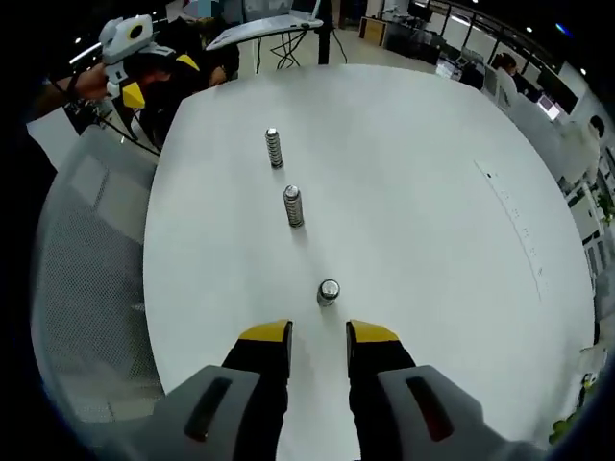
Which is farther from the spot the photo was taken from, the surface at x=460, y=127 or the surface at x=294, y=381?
The surface at x=460, y=127 is more distant.
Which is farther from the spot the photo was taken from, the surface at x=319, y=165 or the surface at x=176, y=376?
The surface at x=319, y=165 is more distant.
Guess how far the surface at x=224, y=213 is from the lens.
22.7 centimetres from the camera.
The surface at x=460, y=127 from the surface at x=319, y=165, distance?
37.9 centimetres or so.
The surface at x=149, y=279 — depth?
18.9 centimetres, roughly.
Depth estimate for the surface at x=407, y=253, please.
Close to 21.0 centimetres.
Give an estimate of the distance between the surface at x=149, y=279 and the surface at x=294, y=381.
I'd say 21.0 centimetres.
